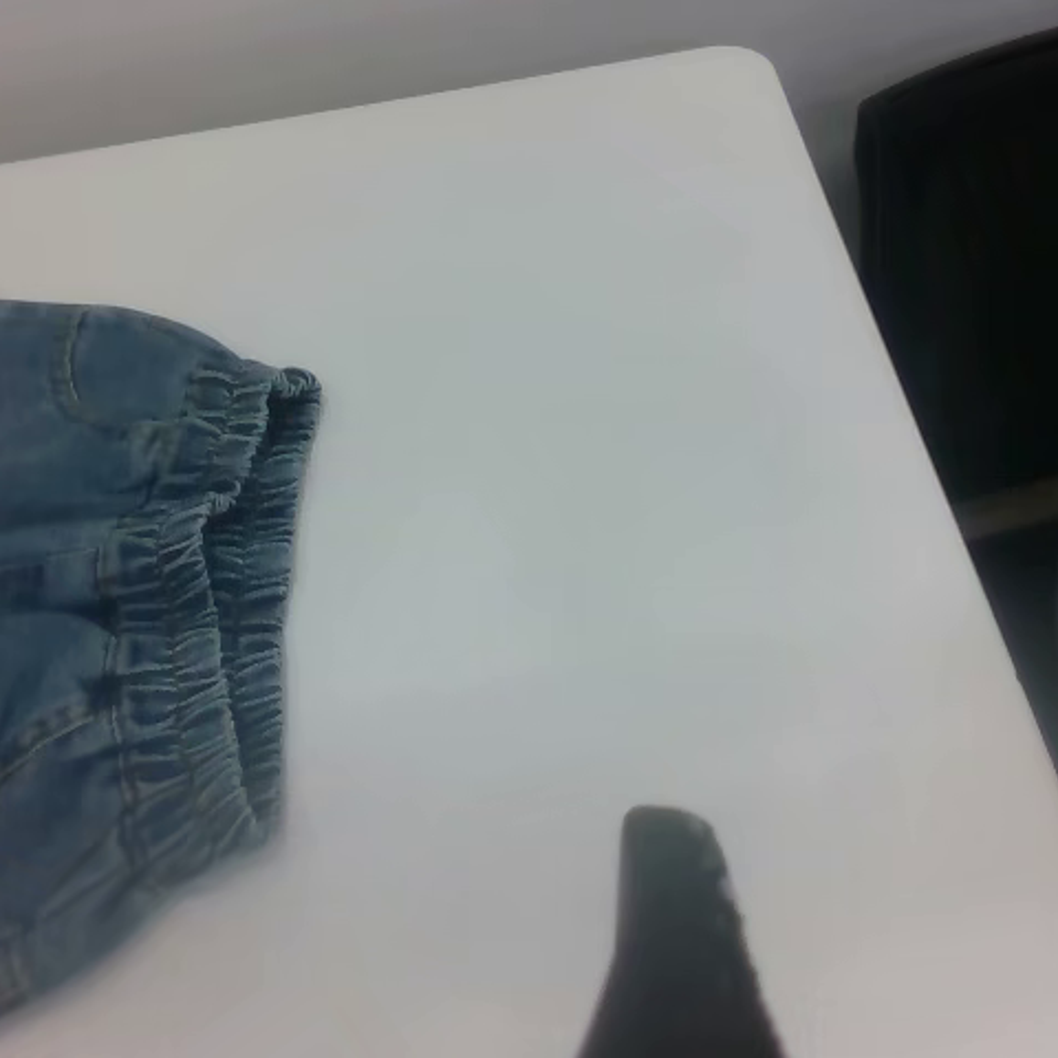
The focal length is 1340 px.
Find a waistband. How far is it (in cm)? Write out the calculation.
Position in the image: (208, 629)
Edge pixels: (109, 606), (280, 622)
Apparent size = sqrt((280 - 109)**2 + (622 - 606)**2) = 172 px
True size ~ 7.1 cm
Distance from the camera = focal length * true size / apparent size = 1340 * 7.1 / 172 = 55.3 cm
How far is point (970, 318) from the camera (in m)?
0.86
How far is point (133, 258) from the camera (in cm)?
64.9
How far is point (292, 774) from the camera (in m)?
0.49
